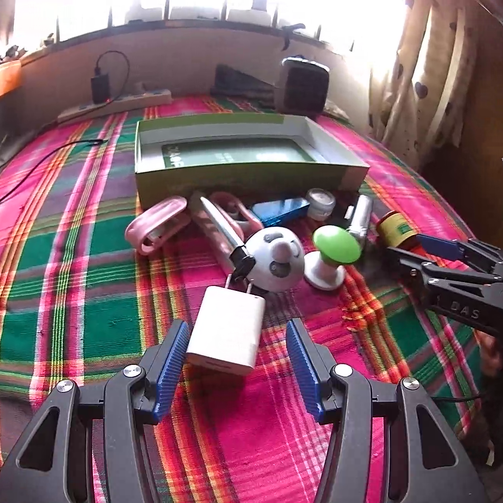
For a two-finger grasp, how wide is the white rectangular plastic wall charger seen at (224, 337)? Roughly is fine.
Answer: The physical width of the white rectangular plastic wall charger seen at (224, 337) comes out to 3 centimeters.
